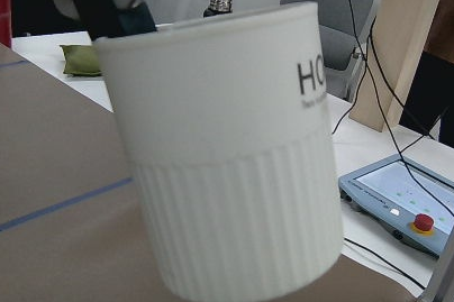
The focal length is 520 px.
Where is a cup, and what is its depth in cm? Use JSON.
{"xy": [217, 97], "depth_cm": 20.3}
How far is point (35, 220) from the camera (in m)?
0.554
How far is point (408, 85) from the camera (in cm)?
123.3
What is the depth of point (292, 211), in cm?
22.7
